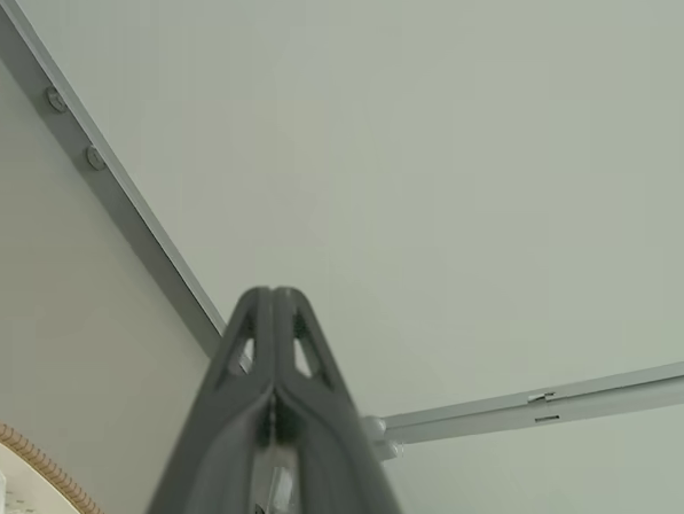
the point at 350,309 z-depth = 81.3 centimetres
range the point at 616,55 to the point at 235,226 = 46.7 centimetres
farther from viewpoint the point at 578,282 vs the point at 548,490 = the point at 548,490
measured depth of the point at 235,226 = 75.0 centimetres
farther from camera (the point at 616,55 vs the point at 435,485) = the point at 435,485
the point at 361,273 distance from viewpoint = 77.7 centimetres
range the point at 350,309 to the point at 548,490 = 50.5 centimetres
